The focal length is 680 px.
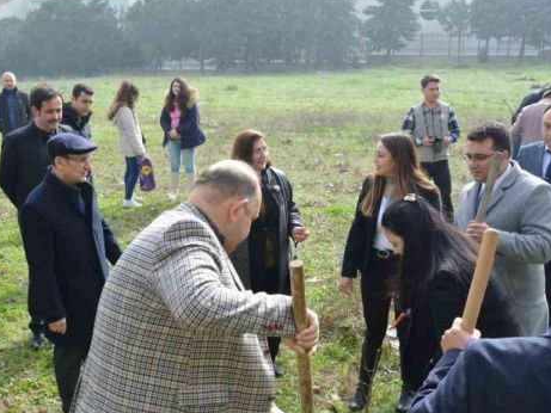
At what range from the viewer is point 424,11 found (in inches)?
2509

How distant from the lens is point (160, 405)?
2522 millimetres

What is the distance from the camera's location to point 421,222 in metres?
3.21

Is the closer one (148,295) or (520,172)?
(148,295)

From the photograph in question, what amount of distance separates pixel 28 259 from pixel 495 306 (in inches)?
108

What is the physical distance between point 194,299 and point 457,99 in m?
25.2

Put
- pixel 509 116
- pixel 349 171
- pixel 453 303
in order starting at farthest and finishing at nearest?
pixel 509 116 → pixel 349 171 → pixel 453 303

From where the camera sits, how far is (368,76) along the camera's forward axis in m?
40.1

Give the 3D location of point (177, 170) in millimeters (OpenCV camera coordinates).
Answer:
(-1564, -582, 10819)

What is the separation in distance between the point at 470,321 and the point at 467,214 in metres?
2.19

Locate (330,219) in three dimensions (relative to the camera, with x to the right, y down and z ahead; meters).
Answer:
(0.81, 0.19, 10.21)

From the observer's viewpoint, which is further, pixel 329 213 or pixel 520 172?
pixel 329 213

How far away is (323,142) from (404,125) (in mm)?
7967

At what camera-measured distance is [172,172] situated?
10862 millimetres

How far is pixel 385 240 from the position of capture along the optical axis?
481cm

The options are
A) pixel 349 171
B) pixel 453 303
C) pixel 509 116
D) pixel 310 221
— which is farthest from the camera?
pixel 509 116

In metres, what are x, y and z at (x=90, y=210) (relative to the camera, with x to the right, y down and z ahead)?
(-1.17, 0.03, 4.26)

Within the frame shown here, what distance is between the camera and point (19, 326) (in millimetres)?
6489

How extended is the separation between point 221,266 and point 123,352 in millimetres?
494

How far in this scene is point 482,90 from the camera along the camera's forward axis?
97.2 ft

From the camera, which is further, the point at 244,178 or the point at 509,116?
the point at 509,116

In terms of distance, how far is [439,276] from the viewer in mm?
2997

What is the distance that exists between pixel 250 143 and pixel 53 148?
164 centimetres
